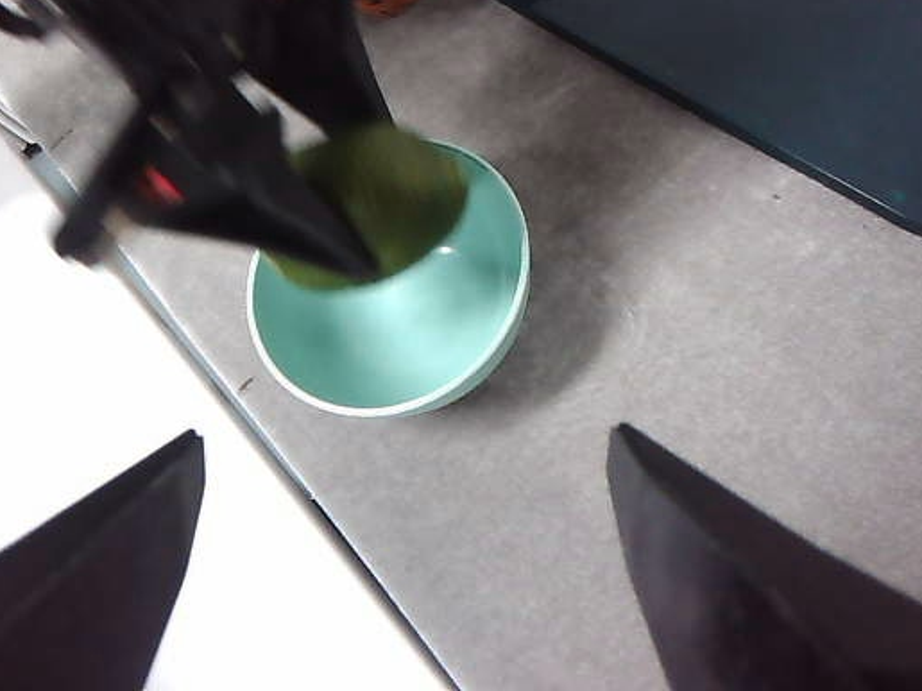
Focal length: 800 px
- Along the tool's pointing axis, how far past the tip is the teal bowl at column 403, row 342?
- 217 millimetres
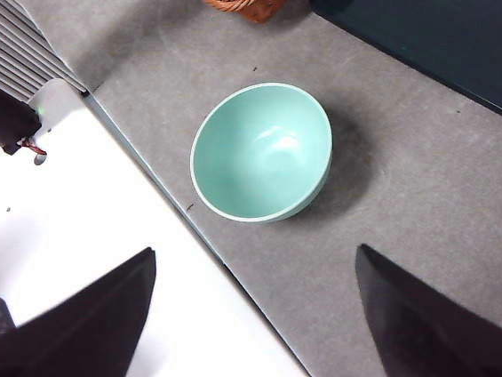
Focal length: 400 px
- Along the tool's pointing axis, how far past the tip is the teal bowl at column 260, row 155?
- 245 millimetres
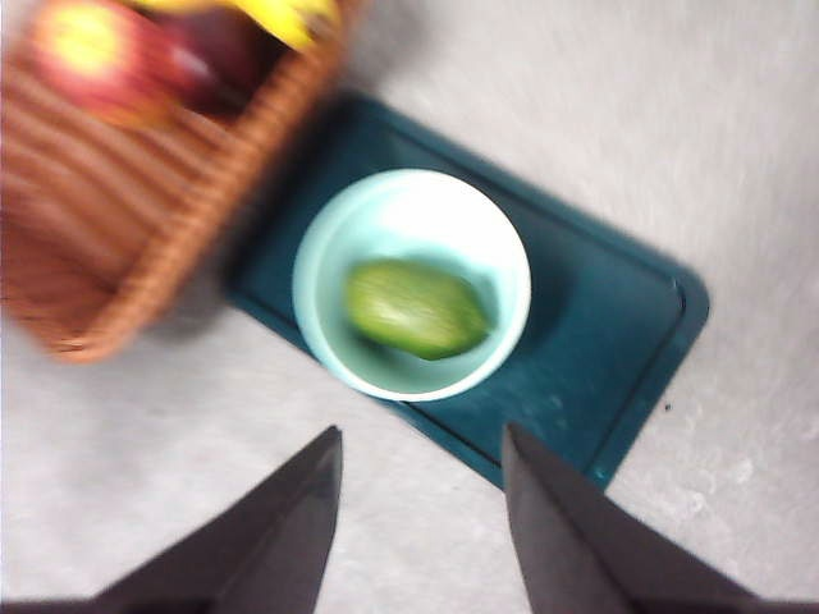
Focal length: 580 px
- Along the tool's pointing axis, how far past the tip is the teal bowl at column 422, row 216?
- 222 millimetres
